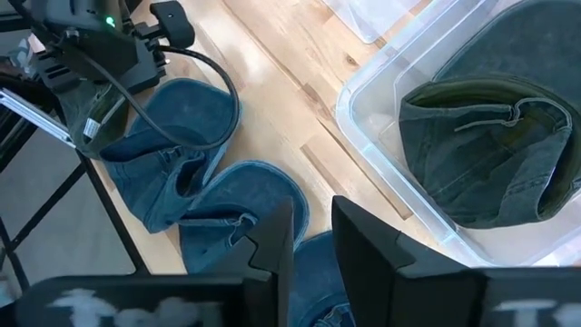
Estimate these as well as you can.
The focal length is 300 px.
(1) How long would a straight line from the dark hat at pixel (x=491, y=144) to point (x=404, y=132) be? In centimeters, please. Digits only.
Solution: 8.7
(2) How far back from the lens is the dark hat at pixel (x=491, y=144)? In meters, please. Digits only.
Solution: 0.302
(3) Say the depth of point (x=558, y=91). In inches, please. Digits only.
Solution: 10.2
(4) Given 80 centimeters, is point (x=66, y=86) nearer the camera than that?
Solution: Yep
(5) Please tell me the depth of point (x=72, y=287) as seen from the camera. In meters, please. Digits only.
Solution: 0.035
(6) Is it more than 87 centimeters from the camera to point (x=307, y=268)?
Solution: Nope
